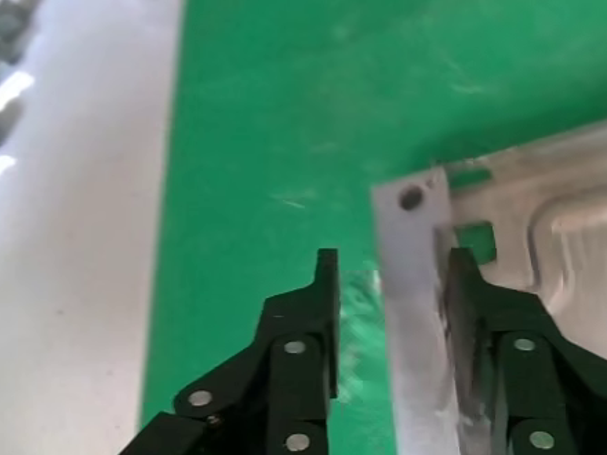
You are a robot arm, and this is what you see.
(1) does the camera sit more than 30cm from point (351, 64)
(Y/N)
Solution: N
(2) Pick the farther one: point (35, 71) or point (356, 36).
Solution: Point (35, 71), by depth.
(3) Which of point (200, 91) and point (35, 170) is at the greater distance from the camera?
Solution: point (35, 170)
